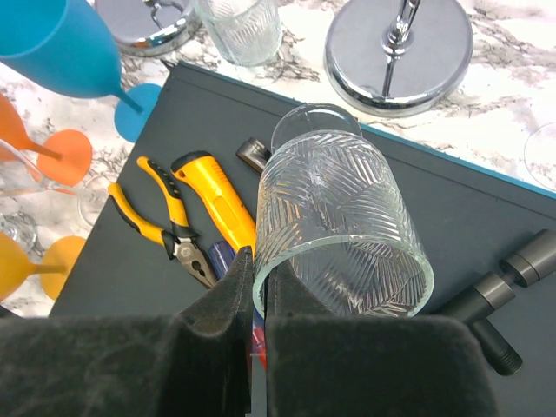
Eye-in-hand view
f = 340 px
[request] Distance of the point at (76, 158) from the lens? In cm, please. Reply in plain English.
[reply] Seen from the camera, the point at (76, 158) lies at a depth of 40.2cm.
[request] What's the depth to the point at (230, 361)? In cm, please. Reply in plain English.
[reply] The distance from the camera to the point at (230, 361) is 7.1cm.
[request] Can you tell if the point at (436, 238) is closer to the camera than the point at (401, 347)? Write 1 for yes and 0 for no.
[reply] 0
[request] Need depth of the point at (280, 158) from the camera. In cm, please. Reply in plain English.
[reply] The point at (280, 158) is at a depth of 14.9cm.
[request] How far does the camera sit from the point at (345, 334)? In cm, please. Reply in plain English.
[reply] Looking through the camera, the point at (345, 334) is about 3.3cm away.
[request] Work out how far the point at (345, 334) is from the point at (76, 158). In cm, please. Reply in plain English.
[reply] The actual distance between the point at (345, 334) and the point at (76, 158) is close to 45.3cm.
